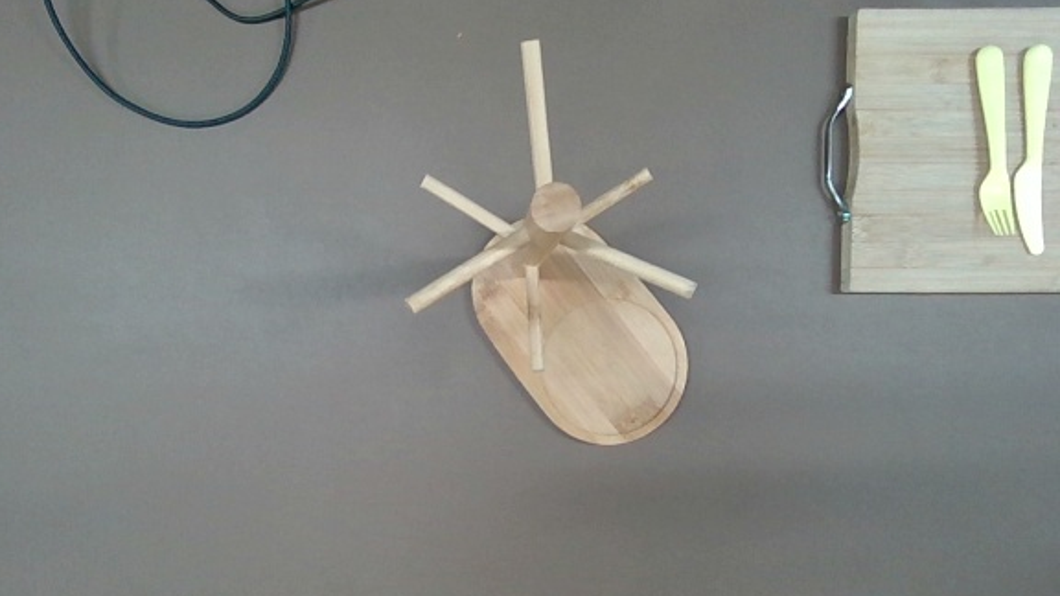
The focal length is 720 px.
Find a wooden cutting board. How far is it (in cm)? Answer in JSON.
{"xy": [919, 234], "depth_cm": 61.0}
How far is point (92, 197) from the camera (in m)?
0.628
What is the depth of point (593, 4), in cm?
61.5
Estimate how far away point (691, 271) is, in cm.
62.9
